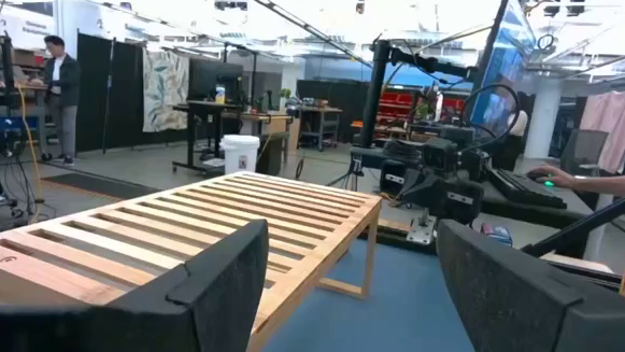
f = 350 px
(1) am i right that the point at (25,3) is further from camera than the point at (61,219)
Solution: Yes.
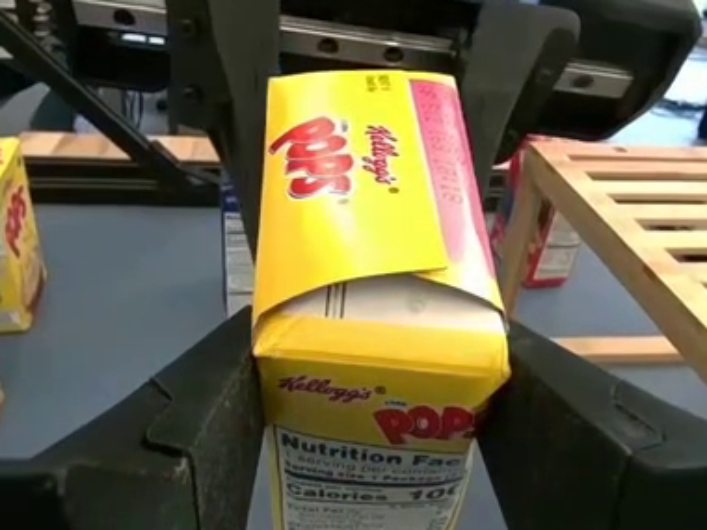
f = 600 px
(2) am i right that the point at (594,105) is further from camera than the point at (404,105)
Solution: Yes.
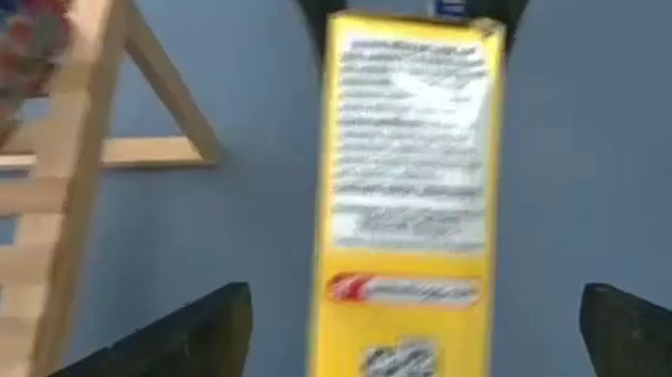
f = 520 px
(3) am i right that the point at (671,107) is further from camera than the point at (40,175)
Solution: Yes.
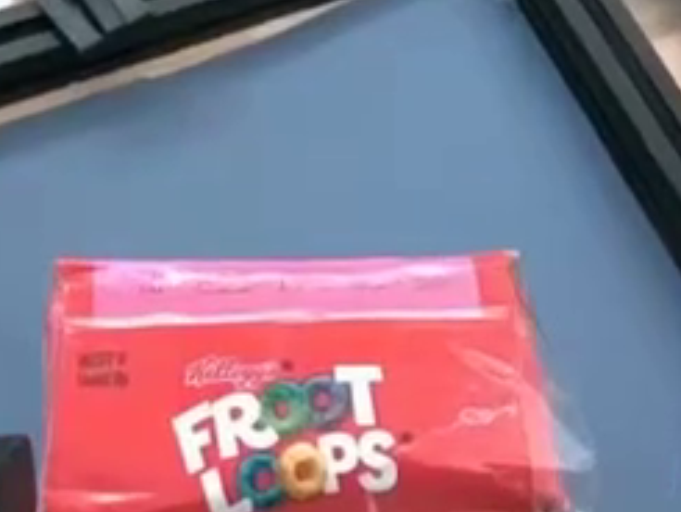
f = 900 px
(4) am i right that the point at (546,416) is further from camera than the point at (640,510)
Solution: No.
